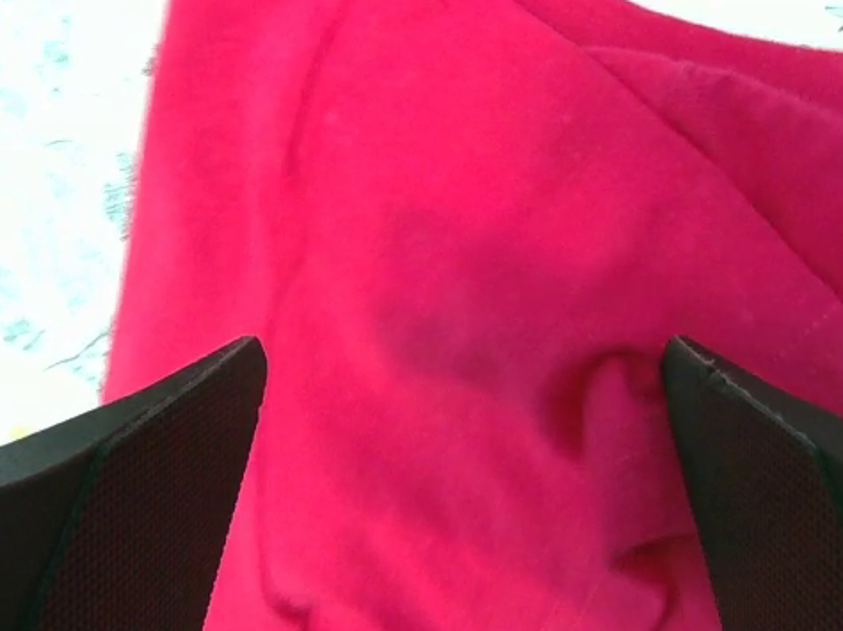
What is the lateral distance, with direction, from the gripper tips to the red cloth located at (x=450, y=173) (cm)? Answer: 0.4 centimeters to the left
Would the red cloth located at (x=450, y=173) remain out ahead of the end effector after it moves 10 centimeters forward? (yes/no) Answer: no
